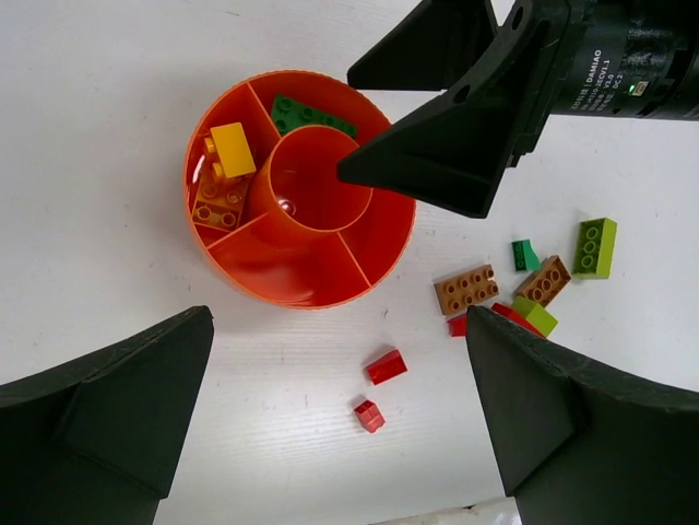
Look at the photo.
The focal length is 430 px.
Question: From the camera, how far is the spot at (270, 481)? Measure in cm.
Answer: The distance between the lens and the spot at (270, 481) is 33.6 cm.

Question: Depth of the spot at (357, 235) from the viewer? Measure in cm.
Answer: The z-distance from the camera to the spot at (357, 235) is 35.0 cm.

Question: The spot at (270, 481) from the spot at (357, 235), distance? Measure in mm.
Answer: The spot at (357, 235) lies at a distance from the spot at (270, 481) of about 208 mm.

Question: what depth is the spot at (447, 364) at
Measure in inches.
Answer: The estimated depth of the spot at (447, 364) from the camera is 15.9 in.

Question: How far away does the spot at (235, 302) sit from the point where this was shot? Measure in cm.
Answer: From the lens, the spot at (235, 302) is about 33.4 cm away.

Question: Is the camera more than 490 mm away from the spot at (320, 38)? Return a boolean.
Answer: False

